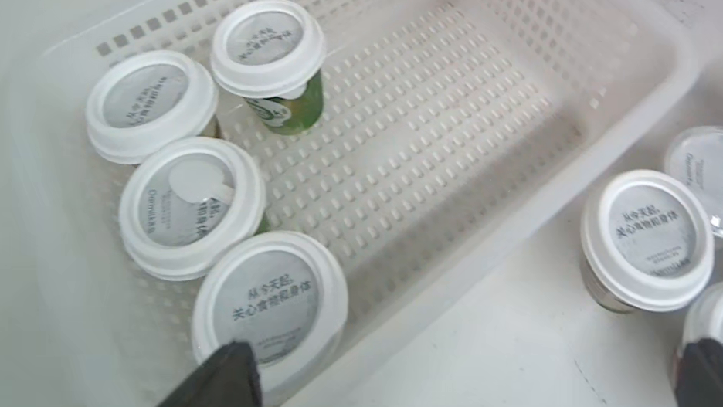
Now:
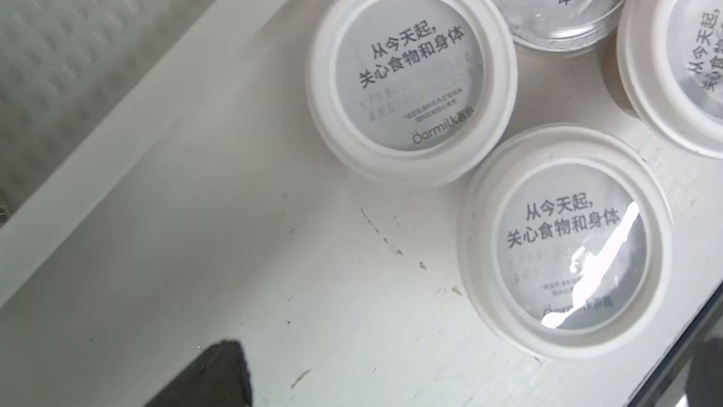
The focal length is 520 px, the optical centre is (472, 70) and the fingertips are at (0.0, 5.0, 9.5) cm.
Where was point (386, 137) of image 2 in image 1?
[637, 267]
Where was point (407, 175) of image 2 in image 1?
[653, 293]
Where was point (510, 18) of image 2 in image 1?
[705, 211]
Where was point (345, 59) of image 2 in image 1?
[611, 217]
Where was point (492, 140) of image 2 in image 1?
[703, 282]
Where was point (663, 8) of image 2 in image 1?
out of view
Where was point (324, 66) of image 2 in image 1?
[603, 218]
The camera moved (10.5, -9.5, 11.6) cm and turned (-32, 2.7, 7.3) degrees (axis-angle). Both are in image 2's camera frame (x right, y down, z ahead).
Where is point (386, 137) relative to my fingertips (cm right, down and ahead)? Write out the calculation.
Match in image 1: (637, 267)
Lens distortion: small
With the camera's turn undone = (637, 267) rotated by (32, -2.7, -7.3) degrees = (609, -53)
Parallax in x = 609 - 386 = 223 px
Pixels from centre = 609 - 472 = 137 px
Depth = (focal length · move right - pixels from centre · move ahead) / parallax = (520 · 10.5 - 137 · 11.6) / 223 = (5460 - 1589.2) / 223 = 3870.8 / 223 = 17.4 cm
Right of the camera = (x - centre x) · depth / focal length = (386 - 472) · 17.4 / 520 = -2.9 cm
Down from the camera = (y - centre y) · depth / focal length = (137 - 70) · 17.4 / 520 = 2.2 cm
Offset = (right, down, depth) - fingertips = (-2.9, 2.2, 17.4) - (0.0, 5.0, 9.5) = (-2.9, -2.8, 7.9) cm
Between the fingers? no
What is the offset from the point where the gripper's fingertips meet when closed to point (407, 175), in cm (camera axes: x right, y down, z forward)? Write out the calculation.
Match in image 1: (653, 293)
Lens distortion: small
With the camera's turn undone = (653, 293) rotated by (32, -2.7, -7.3) degrees = (622, -32)
Parallax in x = 622 - 407 = 215 px
Pixels from centre = 622 - 472 = 150 px
Depth = (focal length · move right - pixels from centre · move ahead) / parallax = (520 · 10.5 - 150 · 11.6) / 215 = (5460 - 1740) / 215 = 3720 / 215 = 17.3 cm
Right of the camera ≈ -2.2 cm
Down from the camera ≈ 3.3 cm
Offset = (right, down, depth) - fingertips = (-2.2, 3.3, 17.3) - (0.0, 5.0, 9.5) = (-2.2, -1.7, 7.8) cm
Between the fingers? no
